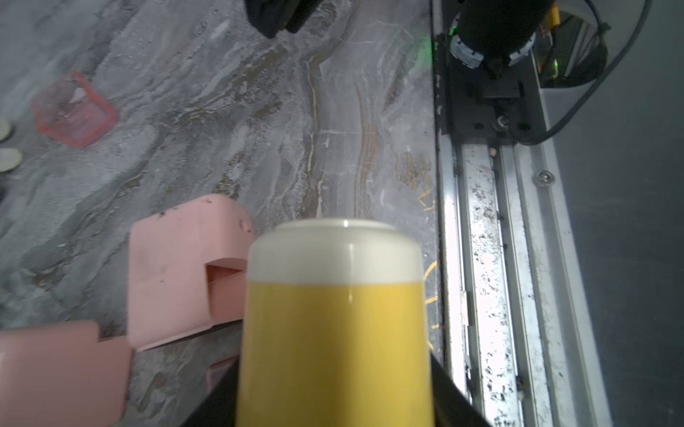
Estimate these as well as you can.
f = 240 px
- How far is pixel (561,151) from me, looking through this camera?
Options: 7.4 inches | 15.5 inches
- 7.4 inches
- How far is the yellow pencil sharpener @ (333,333) from me, looking through this camera?
Options: 0.7 inches | 1.9 inches | 1.2 inches | 3.1 inches
- 1.9 inches
- How far is pixel (450,336) from me, looking through this camera?
Options: 6.3 inches | 9.4 inches
- 6.3 inches
